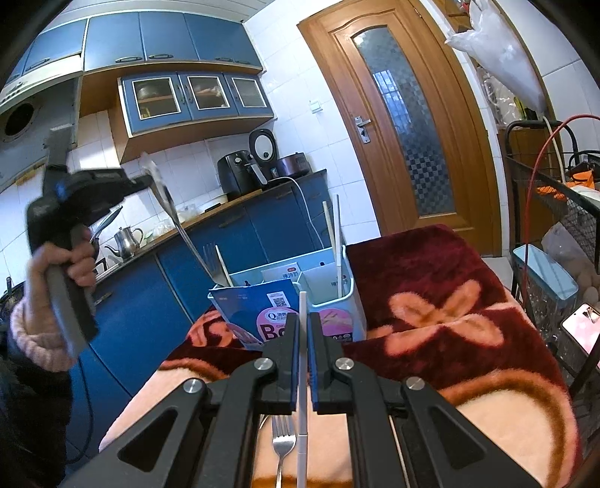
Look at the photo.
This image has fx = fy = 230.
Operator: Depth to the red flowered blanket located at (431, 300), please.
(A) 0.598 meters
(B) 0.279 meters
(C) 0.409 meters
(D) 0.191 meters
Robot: B
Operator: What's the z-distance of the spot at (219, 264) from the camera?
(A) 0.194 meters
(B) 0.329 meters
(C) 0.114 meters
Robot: B
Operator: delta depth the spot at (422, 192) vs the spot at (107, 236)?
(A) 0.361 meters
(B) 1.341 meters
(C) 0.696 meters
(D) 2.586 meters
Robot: A
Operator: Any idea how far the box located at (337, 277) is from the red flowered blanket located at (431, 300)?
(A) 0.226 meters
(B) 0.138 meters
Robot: B
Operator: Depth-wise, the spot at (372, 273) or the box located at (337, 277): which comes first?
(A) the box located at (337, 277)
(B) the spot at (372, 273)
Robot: A
